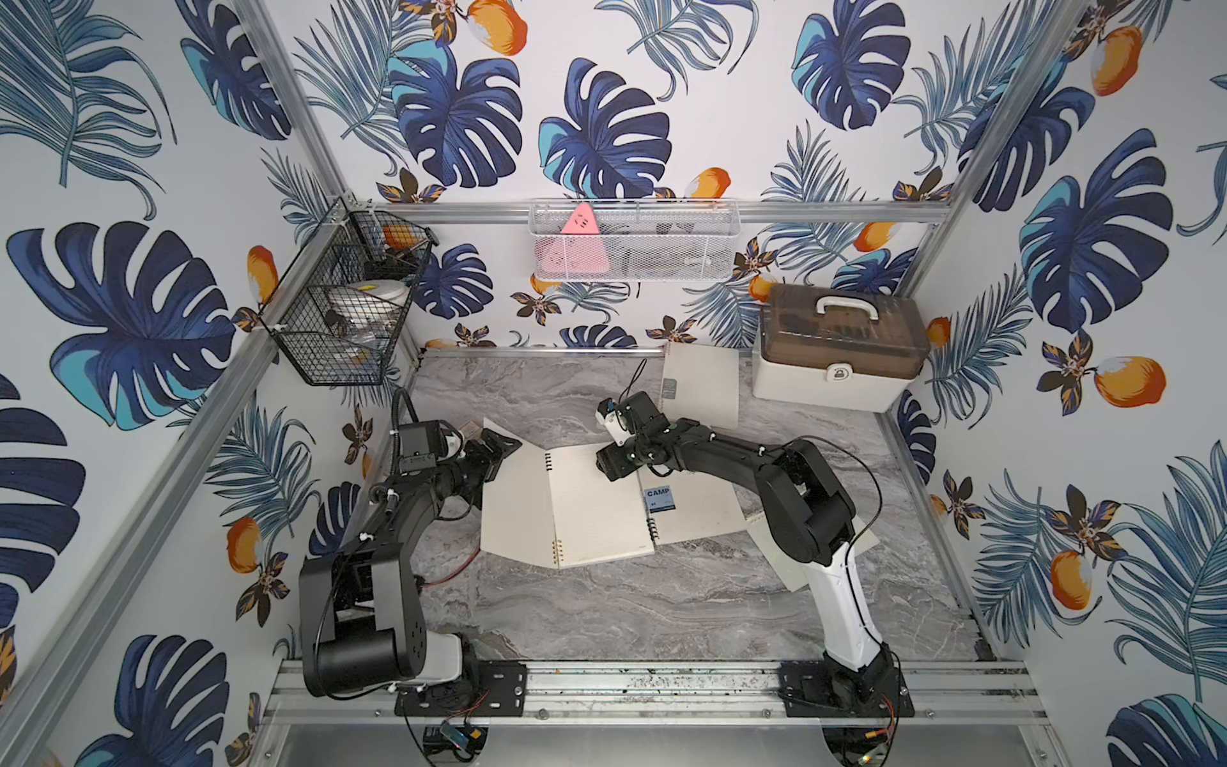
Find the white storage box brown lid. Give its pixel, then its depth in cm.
(839, 346), 98.2 cm
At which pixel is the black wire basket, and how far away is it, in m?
(339, 314), 0.837 m
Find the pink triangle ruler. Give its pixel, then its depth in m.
(580, 250), 0.887 m
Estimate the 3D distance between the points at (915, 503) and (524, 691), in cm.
84.2
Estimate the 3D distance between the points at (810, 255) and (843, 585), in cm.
72.8
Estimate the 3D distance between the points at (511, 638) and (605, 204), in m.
0.829
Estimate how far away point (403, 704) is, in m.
0.754
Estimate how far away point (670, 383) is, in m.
1.166
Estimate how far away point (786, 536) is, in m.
0.584
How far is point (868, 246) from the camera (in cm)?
103.0
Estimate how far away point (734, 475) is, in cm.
64.9
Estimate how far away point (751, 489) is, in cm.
62.8
